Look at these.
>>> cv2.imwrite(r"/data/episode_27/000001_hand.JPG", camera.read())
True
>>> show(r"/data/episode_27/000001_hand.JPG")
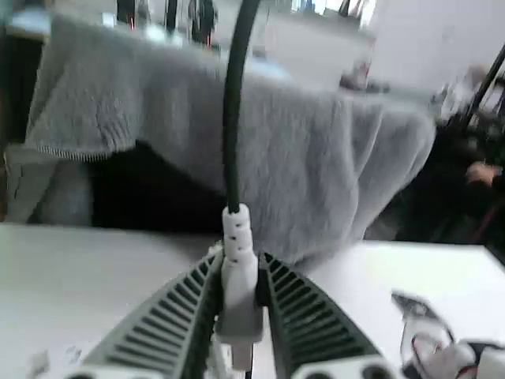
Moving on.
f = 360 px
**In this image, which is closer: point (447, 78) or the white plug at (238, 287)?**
white plug at (238, 287)

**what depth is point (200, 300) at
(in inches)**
3.9

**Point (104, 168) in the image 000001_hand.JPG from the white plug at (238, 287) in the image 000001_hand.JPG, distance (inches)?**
18.1

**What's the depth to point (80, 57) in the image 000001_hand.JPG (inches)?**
14.9

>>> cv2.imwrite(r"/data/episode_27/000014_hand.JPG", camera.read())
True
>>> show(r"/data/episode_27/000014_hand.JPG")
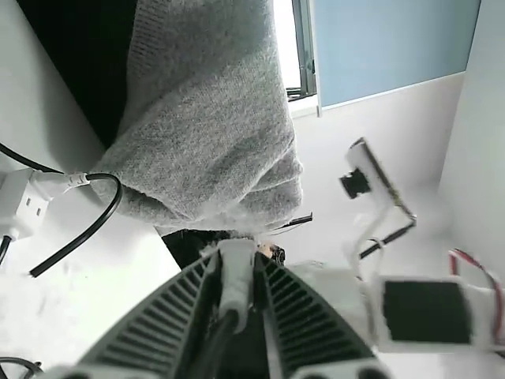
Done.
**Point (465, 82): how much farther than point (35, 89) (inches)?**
82.9

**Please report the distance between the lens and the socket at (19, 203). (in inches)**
10.5

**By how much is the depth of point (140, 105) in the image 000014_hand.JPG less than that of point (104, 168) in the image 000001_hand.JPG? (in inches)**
4.5

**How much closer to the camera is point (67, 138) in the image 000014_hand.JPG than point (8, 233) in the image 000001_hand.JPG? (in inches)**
2.4

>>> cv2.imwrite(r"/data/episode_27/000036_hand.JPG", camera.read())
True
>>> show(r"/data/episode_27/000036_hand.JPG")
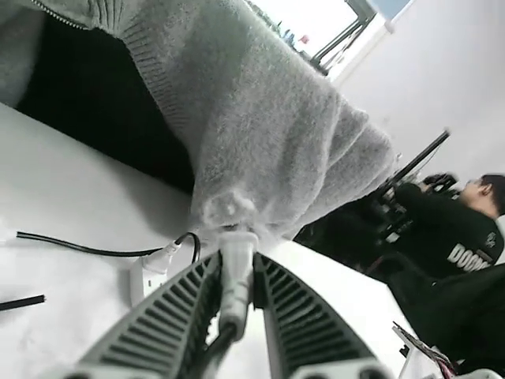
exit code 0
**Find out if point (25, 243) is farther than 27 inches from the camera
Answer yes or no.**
no

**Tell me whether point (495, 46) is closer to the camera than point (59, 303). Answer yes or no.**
no

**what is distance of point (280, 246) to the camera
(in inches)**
23.6

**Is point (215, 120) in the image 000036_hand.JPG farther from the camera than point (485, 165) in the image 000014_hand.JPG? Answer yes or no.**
no

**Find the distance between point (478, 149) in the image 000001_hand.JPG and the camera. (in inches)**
72.0

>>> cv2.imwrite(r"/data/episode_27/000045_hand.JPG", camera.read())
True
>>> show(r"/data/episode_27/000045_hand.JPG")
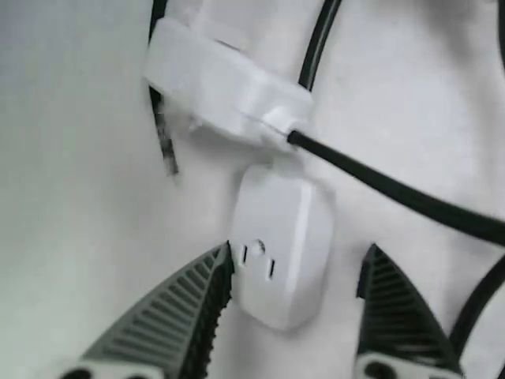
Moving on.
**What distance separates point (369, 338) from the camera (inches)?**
3.3

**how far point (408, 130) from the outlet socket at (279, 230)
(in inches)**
2.4

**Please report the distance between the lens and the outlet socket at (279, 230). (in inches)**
5.1

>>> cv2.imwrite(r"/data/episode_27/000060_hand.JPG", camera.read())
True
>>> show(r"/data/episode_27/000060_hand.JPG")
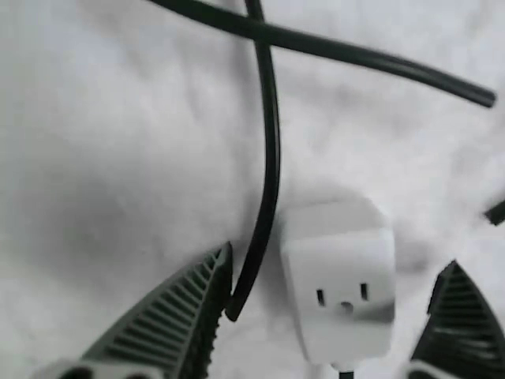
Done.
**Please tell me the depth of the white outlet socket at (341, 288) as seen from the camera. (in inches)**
3.9

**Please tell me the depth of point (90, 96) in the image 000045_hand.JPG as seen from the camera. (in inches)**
7.1

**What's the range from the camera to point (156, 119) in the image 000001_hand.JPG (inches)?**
16.7

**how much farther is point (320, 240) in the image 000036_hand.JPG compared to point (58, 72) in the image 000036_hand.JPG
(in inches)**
68.0

